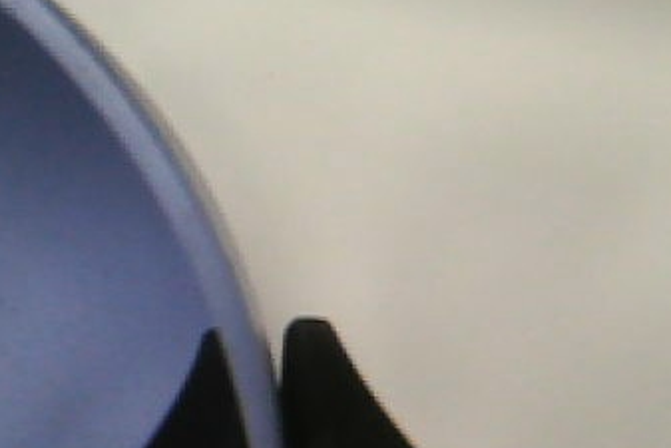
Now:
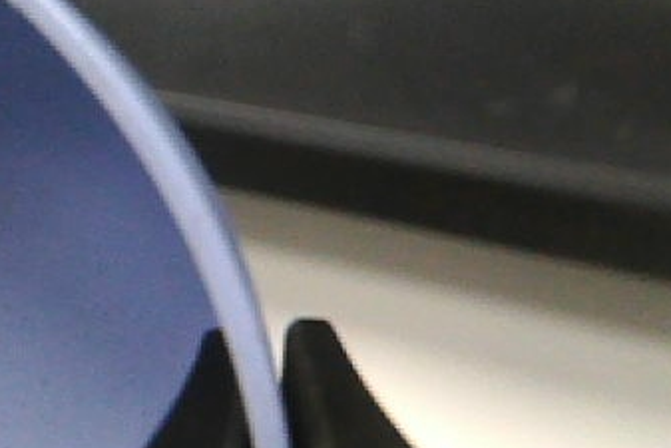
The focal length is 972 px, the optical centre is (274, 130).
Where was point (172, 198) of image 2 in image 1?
moved
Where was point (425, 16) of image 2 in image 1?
out of view
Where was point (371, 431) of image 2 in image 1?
on the gripper
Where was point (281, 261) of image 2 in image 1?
out of view
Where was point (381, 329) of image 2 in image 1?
out of view
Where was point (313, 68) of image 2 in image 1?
out of view
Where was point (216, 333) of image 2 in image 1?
on the gripper
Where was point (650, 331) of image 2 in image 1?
out of view
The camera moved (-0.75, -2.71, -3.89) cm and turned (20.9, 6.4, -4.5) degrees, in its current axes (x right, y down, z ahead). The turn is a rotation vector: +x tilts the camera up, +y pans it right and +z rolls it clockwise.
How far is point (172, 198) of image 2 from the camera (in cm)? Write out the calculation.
Same point in image 1: it moved, so can't triangulate
Depth ≈ 10.3 cm
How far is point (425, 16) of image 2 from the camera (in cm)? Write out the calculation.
Same point in image 1: out of view, so can't triangulate
Depth ≈ 28.9 cm
